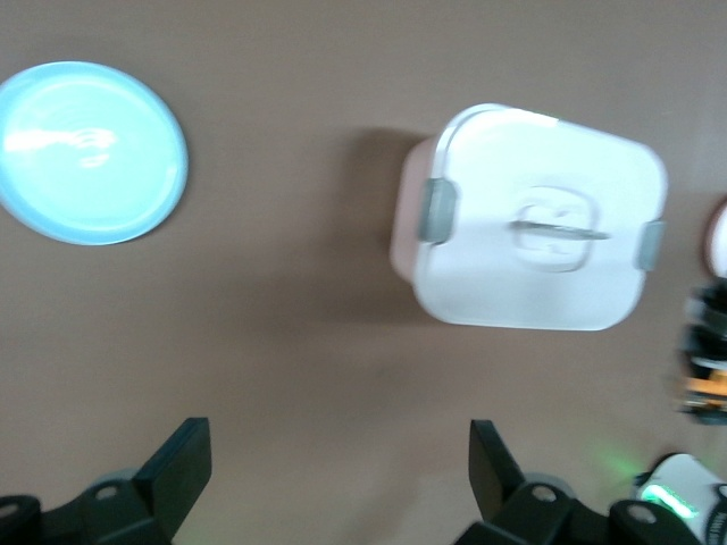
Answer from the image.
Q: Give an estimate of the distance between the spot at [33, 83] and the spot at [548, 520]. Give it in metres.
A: 0.561 m.
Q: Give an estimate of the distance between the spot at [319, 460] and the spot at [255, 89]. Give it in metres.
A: 0.507 m.
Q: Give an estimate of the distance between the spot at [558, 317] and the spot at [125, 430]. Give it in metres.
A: 0.554 m.
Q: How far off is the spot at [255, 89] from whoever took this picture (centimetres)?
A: 51.2 cm.
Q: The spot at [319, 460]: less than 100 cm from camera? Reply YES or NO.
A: YES.
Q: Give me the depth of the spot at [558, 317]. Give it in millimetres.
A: 542 mm.
